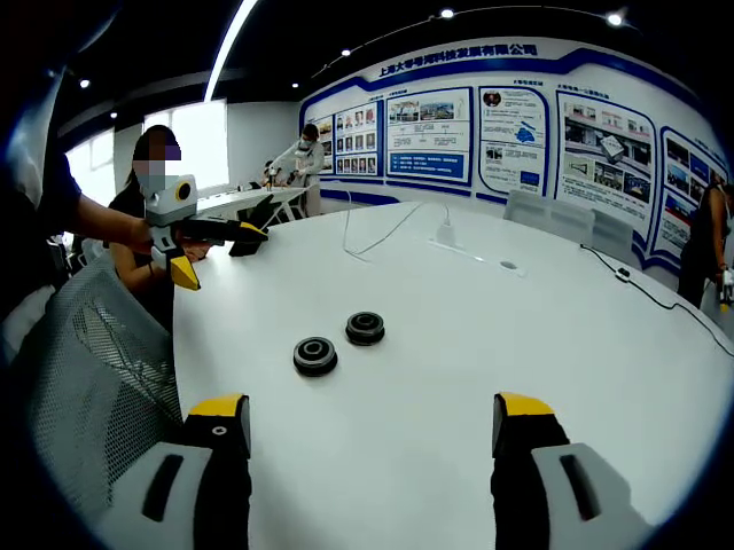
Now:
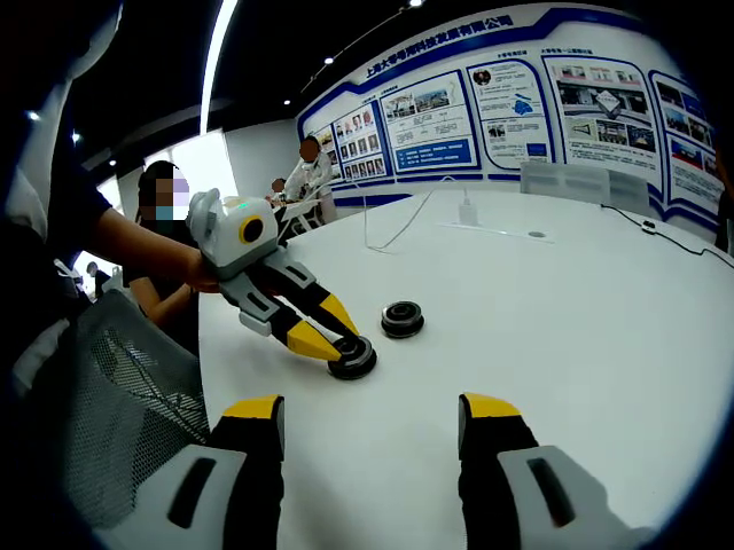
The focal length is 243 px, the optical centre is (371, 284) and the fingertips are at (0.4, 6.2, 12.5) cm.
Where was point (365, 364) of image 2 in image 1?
[327, 365]
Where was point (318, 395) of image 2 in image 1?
[282, 389]
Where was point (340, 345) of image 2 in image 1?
[305, 344]
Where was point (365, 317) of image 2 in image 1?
[330, 321]
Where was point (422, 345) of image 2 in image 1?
[381, 354]
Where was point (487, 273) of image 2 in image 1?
[453, 296]
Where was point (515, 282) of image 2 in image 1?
[477, 309]
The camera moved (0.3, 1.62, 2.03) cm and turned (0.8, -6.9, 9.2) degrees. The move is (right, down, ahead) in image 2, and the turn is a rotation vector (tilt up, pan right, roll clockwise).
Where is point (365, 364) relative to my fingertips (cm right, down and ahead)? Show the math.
Same point in image 1: (327, 365)
Lens distortion: small
Corrected for the turn = (327, 365) rotated by (-0.8, 6.9, -9.2) degrees = (370, 371)
Shift in y = 371 − 364 = 7 px, too small to triangulate
Depth ≈ 19.7 cm
Right of the camera ≈ -0.5 cm
Down from the camera ≈ 6.7 cm
From the fingertips = (right, down, depth) − fingertips = (-0.5, 6.7, 19.7) − (0.4, 6.2, 12.5) = (-0.9, 0.5, 7.2) cm
Between the fingers? no
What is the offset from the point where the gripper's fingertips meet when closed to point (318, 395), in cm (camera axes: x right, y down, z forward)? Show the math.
Same point in image 1: (282, 389)
Lens distortion: too large to triangulate
Depth ≈ 18.9 cm
Right of the camera ≈ -4.6 cm
Down from the camera ≈ 9.5 cm
From the fingertips = (right, down, depth) − fingertips = (-4.6, 9.5, 18.9) − (0.4, 6.2, 12.5) = (-5.0, 3.3, 6.4) cm
Between the fingers? no
